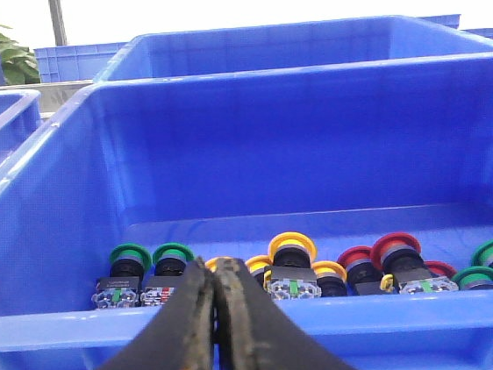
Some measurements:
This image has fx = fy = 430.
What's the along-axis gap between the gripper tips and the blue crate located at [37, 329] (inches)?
0.8 in
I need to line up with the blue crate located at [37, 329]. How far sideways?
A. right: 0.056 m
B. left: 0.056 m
B
